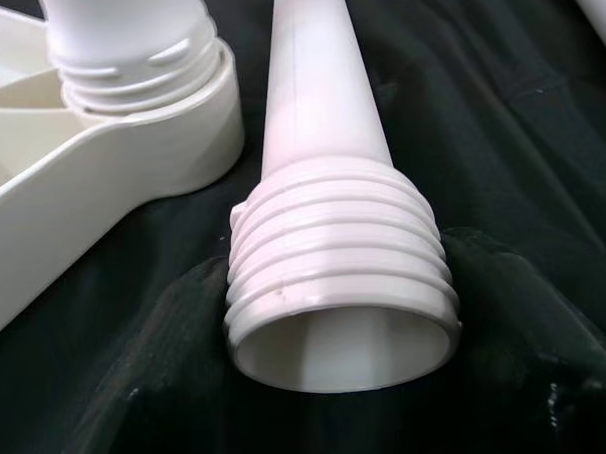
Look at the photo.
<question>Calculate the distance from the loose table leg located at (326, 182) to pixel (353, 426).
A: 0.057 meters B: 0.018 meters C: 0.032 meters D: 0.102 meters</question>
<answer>A</answer>
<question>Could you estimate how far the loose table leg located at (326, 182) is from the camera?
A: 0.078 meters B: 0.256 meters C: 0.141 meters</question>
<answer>A</answer>
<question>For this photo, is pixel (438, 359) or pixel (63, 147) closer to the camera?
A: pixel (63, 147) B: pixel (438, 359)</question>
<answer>B</answer>
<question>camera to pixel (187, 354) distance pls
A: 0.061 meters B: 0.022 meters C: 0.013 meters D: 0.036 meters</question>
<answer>A</answer>
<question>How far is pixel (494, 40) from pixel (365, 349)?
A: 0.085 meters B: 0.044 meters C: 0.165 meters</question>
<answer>C</answer>
